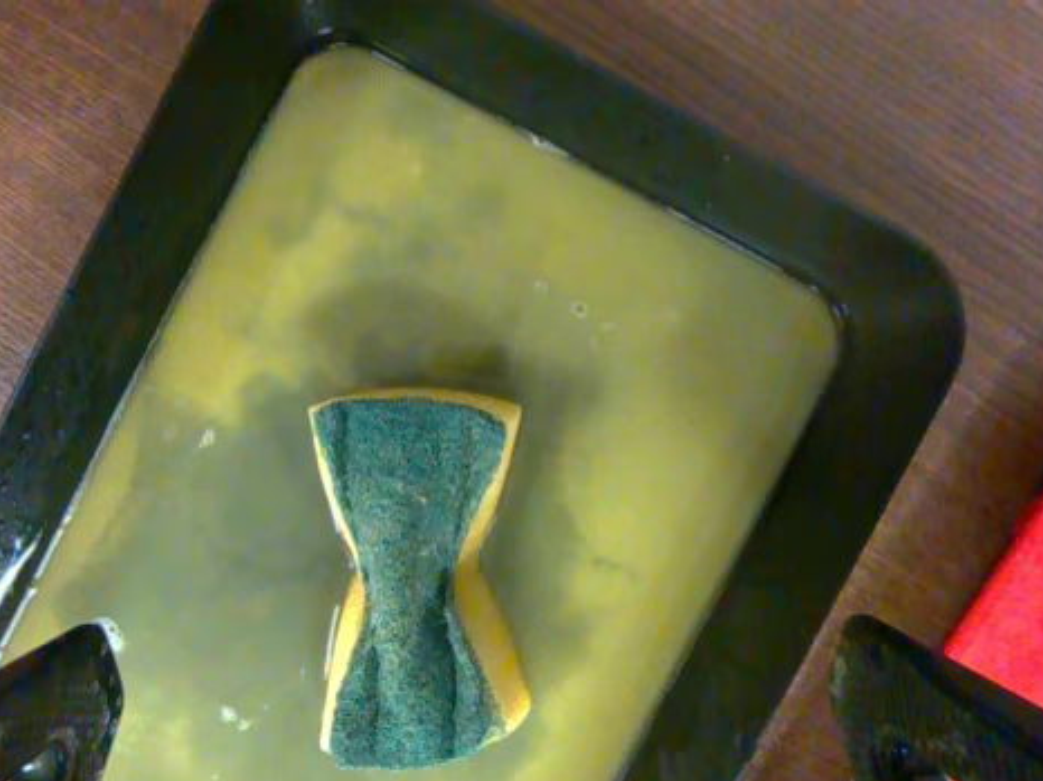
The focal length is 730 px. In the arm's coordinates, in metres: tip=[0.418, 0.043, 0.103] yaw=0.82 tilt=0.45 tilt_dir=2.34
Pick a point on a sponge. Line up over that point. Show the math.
Sponge: pixel (426, 694)
Spot straight below the gripper: (468, 538)
Gap right in the picture ≈ -0.011 m
Gap up in the picture ≈ -0.039 m
Picture right, in the arm's axes = (cos(yaw), sin(yaw)) = (cos(0.82), sin(0.82)) = (0.682, 0.731)
Picture up, in the arm's axes = (-sin(yaw), cos(yaw)) = (-0.731, 0.682)
Move = gap right × picture right + gap up × picture up = -0.011 × (0.682, 0.731) + (-0.039) × (-0.731, 0.682) = (0.021, -0.035) m
Goal = tip + move = (0.418, 0.043) + (0.021, -0.035) = (0.439, 0.008) m
Distance to move = √(0.021² + (-0.035)²) = 0.041 m
Lined up already (within 0.02 m)? 0.041 ≥ 0.02, so no
